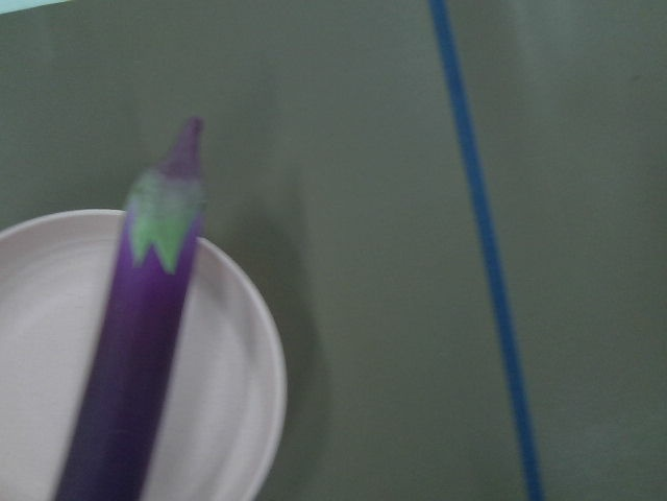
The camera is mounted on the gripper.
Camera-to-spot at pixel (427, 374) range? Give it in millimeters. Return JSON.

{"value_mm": 288}

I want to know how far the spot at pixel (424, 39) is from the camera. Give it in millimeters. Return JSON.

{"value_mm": 294}

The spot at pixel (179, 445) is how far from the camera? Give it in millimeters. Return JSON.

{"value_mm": 269}

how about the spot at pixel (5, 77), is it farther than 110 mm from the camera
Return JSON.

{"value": true}

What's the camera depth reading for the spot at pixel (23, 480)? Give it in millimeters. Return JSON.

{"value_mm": 260}

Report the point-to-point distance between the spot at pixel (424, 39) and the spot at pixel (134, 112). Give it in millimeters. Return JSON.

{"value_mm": 178}

